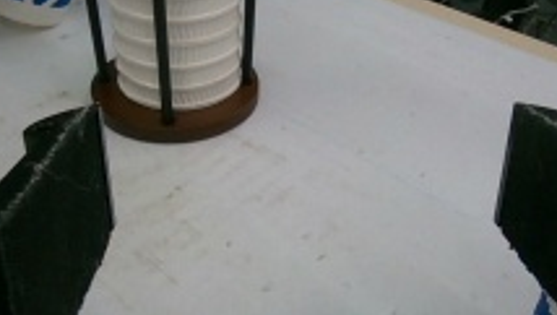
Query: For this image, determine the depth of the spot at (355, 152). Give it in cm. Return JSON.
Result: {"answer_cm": 33.3}
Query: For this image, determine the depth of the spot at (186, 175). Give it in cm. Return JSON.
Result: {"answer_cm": 30.8}
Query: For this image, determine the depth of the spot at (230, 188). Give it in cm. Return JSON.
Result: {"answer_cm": 30.1}
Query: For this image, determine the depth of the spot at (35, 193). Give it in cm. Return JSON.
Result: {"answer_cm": 7.5}
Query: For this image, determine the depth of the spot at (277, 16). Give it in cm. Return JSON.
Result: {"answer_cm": 47.5}
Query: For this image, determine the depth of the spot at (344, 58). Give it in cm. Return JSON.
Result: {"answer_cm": 42.3}
